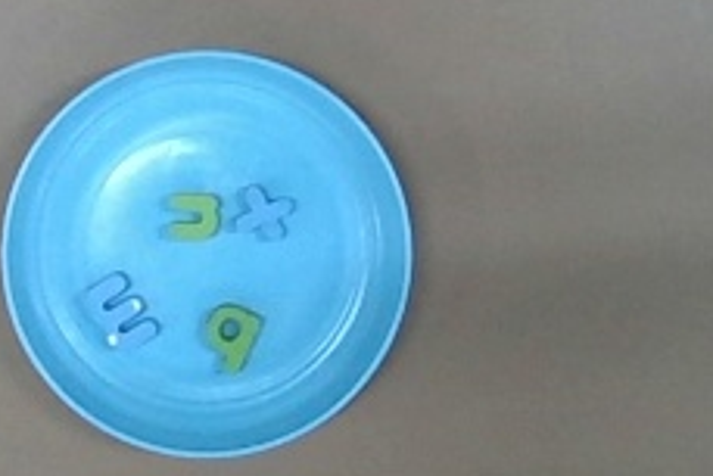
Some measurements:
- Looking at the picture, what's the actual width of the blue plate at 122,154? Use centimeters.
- ~20.1 centimeters
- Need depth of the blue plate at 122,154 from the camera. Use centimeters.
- ~60.7 centimeters
